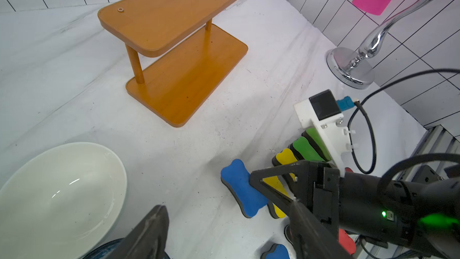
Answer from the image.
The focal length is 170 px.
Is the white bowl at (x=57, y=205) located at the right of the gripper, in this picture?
No.
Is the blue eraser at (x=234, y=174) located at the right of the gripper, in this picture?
Yes.
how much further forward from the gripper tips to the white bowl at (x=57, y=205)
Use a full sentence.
Along the tool axis, the white bowl at (x=57, y=205) sits beyond the tool tip by 3.5 inches.
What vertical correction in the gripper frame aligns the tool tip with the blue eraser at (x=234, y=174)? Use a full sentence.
The gripper's vertical error to the blue eraser at (x=234, y=174), expressed in its own frame, is 3.5 inches down.
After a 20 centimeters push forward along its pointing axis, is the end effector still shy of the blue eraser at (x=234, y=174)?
No.
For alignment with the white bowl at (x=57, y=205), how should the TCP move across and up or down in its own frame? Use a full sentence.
The alignment correction needed for the white bowl at (x=57, y=205) in the end effector's frame is 8.6 inches left and 4.6 inches down.
